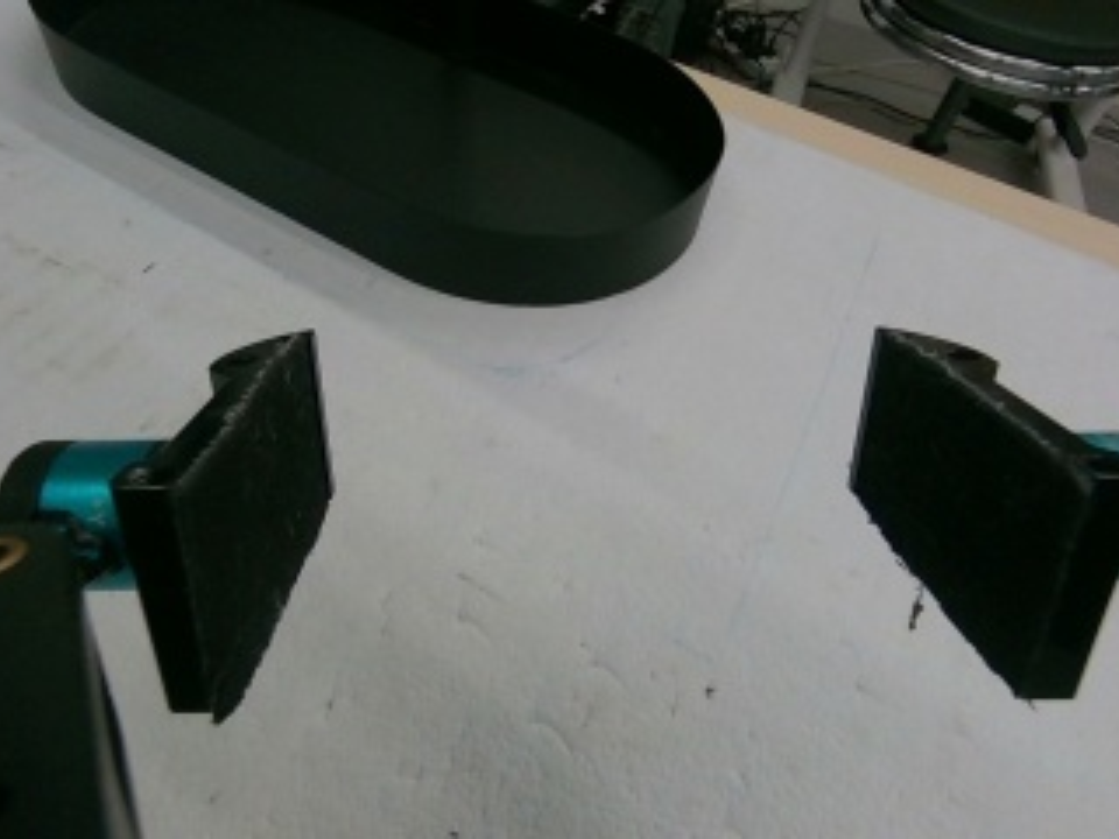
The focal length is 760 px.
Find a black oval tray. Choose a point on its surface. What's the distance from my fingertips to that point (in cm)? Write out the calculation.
Where the fingertips would meet: pixel (590, 463), depth: about 11.2 cm
Black oval tray: pixel (473, 134), depth: about 31.8 cm
Ahead = object depth - fingertip depth = 31.8 - 11.2 = 20.6 cm
Right of the fingertips: about -3.2 cm
Down from the fingertips: about -12.6 cm
Total distance = sqrt(ahead^2 + right^2 + down^2) = sqrt(20.6^2 + (-3.2)^2 + (-12.6)^2) = 24.4 cm
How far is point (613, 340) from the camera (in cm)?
24.8
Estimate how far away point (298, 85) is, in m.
0.328
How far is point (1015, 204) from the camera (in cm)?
34.0
